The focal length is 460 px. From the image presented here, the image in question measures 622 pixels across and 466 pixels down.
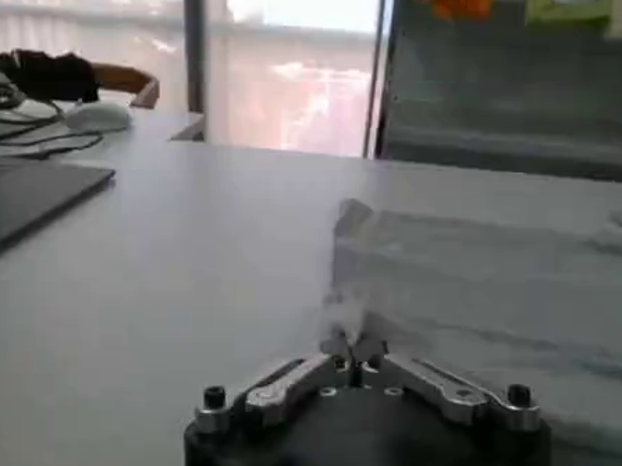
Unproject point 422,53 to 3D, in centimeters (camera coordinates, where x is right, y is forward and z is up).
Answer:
(36.0, 147.0, 57.9)

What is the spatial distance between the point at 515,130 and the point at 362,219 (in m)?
0.989

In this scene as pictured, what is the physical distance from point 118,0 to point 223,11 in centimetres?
41.5

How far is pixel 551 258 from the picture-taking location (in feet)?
1.399

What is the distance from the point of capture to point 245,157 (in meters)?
0.656

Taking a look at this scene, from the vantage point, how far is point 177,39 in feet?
5.863

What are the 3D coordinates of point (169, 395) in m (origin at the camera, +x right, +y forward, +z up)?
(-0.077, 0.250, -0.088)

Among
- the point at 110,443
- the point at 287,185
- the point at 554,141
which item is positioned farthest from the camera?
the point at 554,141

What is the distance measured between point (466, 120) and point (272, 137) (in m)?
0.815

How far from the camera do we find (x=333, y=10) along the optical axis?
5.386 ft

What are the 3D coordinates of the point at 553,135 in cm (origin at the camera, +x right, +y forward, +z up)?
(66.3, 123.3, 26.7)

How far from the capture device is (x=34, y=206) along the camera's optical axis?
428 millimetres

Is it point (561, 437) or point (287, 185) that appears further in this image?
point (287, 185)

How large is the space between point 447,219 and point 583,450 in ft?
0.959

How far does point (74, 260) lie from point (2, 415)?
16.0 cm

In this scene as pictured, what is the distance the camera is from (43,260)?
1.209ft

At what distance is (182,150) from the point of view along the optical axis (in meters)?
0.664

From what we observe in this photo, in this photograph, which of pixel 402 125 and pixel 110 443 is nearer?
pixel 110 443

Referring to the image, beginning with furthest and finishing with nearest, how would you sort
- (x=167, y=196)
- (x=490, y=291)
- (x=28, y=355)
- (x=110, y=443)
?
(x=167, y=196) > (x=490, y=291) > (x=28, y=355) > (x=110, y=443)

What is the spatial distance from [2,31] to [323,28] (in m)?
1.303

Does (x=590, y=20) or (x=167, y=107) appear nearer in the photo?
(x=590, y=20)

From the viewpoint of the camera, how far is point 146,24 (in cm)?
178.3

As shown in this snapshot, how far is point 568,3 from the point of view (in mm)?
1043
